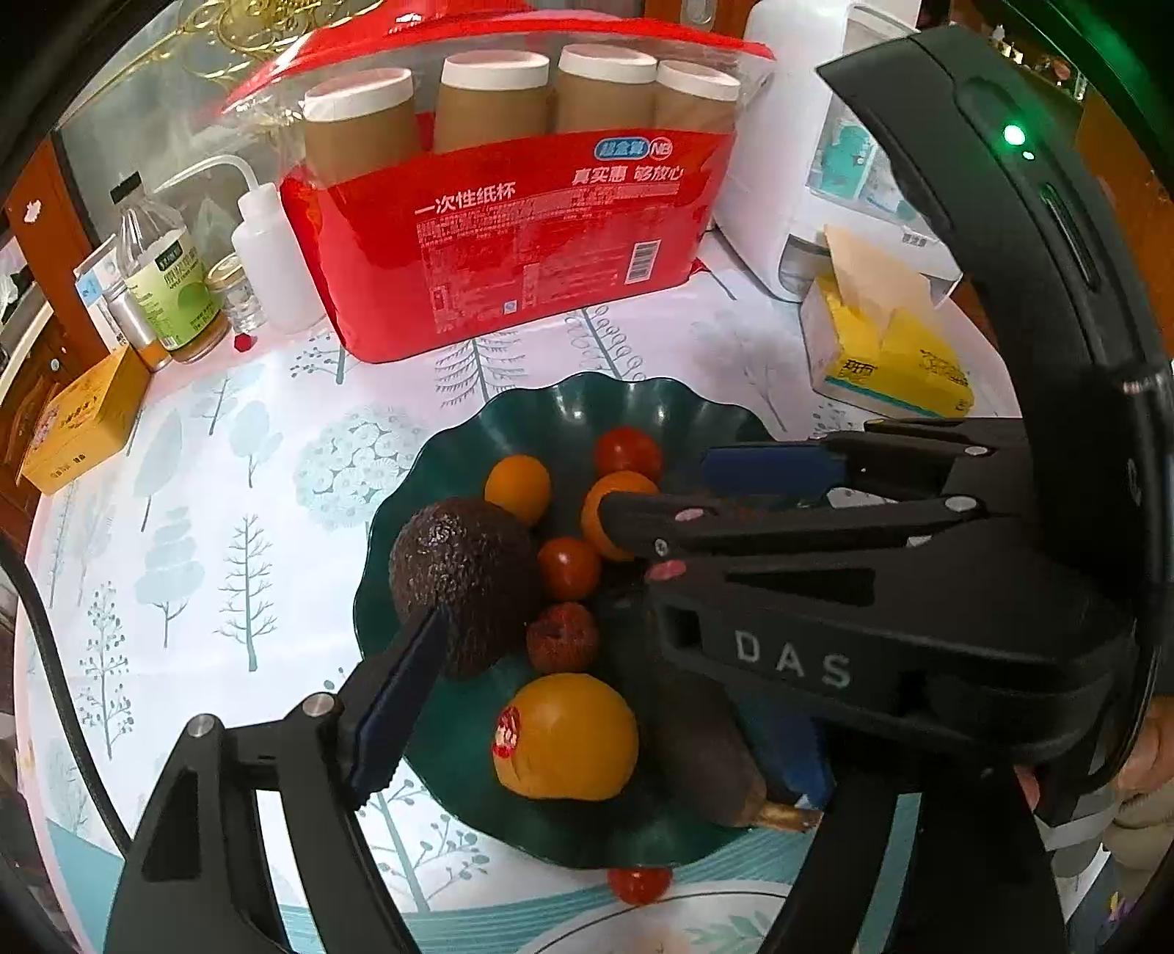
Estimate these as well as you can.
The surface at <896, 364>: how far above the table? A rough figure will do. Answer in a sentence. It's 48 mm up.
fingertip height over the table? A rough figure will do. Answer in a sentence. The tips are 77 mm up.
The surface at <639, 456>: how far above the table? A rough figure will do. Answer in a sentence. It's 30 mm up.
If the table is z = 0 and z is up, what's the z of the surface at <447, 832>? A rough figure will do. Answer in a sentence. Its height is 0 mm.
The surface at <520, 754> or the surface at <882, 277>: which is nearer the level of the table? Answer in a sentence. It's the surface at <520, 754>.
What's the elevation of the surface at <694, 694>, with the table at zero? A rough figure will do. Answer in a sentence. Its height is 36 mm.
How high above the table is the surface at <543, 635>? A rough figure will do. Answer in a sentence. Its height is 32 mm.
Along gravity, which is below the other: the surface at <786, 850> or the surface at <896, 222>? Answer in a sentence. It's the surface at <786, 850>.
